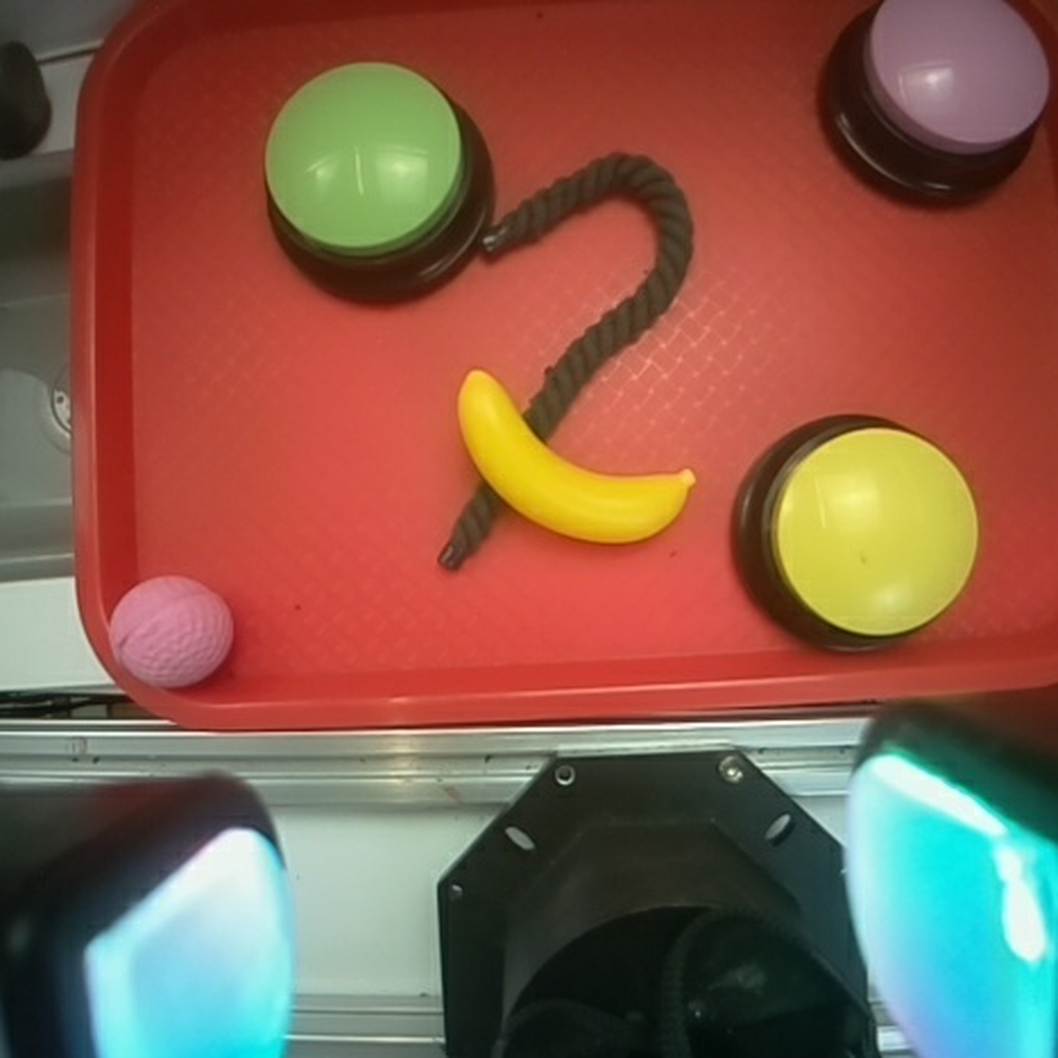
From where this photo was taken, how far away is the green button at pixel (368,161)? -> 9.9 inches
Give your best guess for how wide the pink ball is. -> 1.5 inches
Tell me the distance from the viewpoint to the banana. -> 10.2 inches
